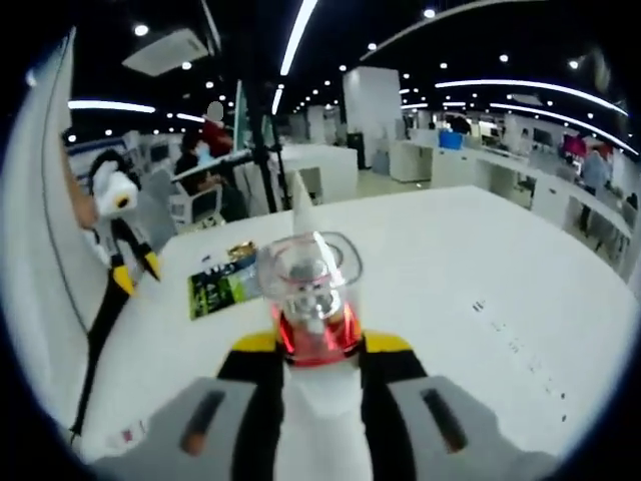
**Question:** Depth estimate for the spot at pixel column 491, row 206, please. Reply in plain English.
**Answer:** The depth at the spot at pixel column 491, row 206 is 55.9 cm.

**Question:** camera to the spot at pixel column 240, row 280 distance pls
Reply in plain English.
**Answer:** The camera sees the spot at pixel column 240, row 280 at a depth of 33.2 cm.

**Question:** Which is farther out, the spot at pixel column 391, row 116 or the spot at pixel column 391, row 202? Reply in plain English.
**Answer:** Of the spot at pixel column 391, row 116 and the spot at pixel column 391, row 202, the one sitting further away is the spot at pixel column 391, row 116.

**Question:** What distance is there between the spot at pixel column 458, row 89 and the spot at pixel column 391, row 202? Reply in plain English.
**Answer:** The Euclidean distance from the spot at pixel column 458, row 89 to the spot at pixel column 391, row 202 measures 570.9 cm.

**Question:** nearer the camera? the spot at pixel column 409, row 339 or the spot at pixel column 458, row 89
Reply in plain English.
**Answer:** Of the spot at pixel column 409, row 339 and the spot at pixel column 458, row 89, the camera is closer to the spot at pixel column 409, row 339.

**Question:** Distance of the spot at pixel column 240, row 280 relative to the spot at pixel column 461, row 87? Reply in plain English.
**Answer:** The vector from the spot at pixel column 461, row 87 to the spot at pixel column 240, row 280 has a length of 614.8 cm.

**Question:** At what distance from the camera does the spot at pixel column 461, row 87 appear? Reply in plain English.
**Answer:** In this image, the depth of the spot at pixel column 461, row 87 is roughly 337.9 cm.

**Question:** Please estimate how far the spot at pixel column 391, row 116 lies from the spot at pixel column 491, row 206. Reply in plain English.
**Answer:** The distance of the spot at pixel column 391, row 116 from the spot at pixel column 491, row 206 is about 393.2 cm.

